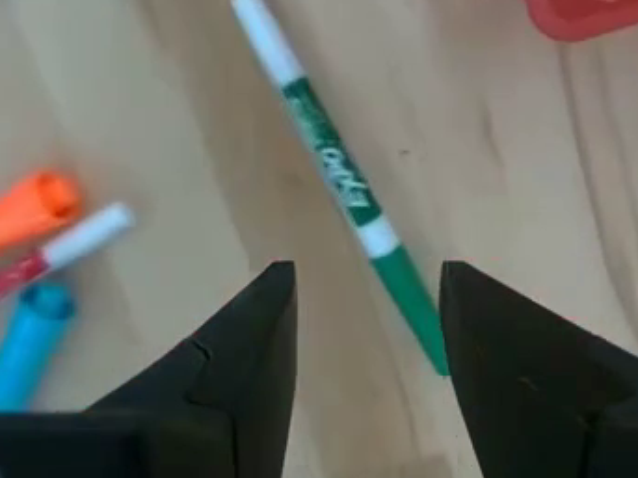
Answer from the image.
Question: From the camera's viewpoint, is the orange marker at 38,205 to the left of the gripper? Answer in JSON.
Answer: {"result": true}

Question: Moving the orange marker at 38,205 horizontally to reach the green-and-white marker at 393,266: right or left? Answer in JSON.
Answer: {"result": "right"}

